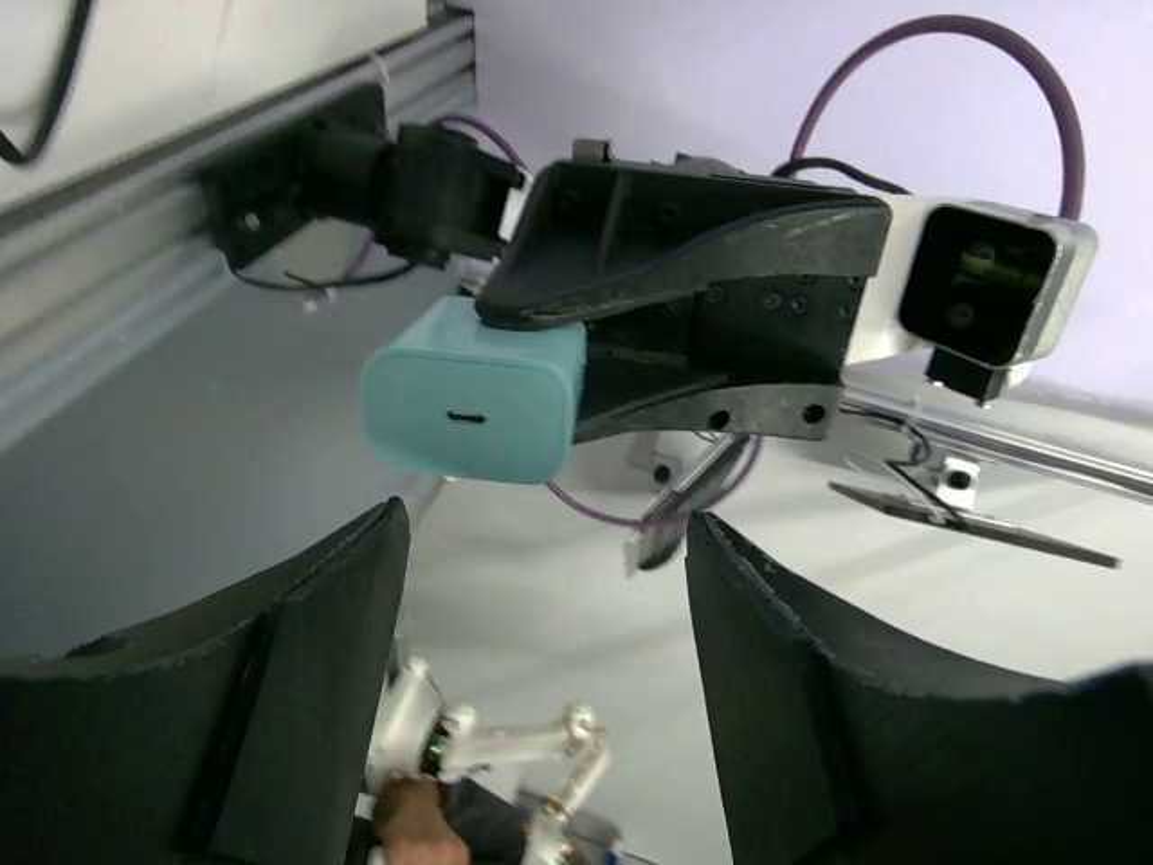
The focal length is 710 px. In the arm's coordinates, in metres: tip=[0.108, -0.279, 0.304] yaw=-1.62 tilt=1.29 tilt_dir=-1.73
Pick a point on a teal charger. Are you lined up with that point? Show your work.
Teal charger: pixel (465, 397)
Going straight down, the gripper lands at: (458, 496)
Gap right in the image ≈ 0.012 m
Gap up in the image ≈ 0.020 m
Image right, in the arm's axes = (cos(yaw), sin(yaw)) = (cos(-1.62), sin(-1.62)) = (-0.049, -0.999)
Image up, in the arm's axes = (-sin(yaw), cos(yaw)) = (0.999, -0.049)
Move = gap right × image right + gap up × image up = 0.012 × (-0.049, -0.999) + 0.020 × (0.999, -0.049) = (0.019, -0.013) m
Goal = tip + move = (0.108, -0.279) + (0.019, -0.013) = (0.127, -0.292) m
Length of the move = √(0.019² + (-0.013)²) = 0.023 m
Lined up (within 0.02 m)? 0.023 ≥ 0.02, so no
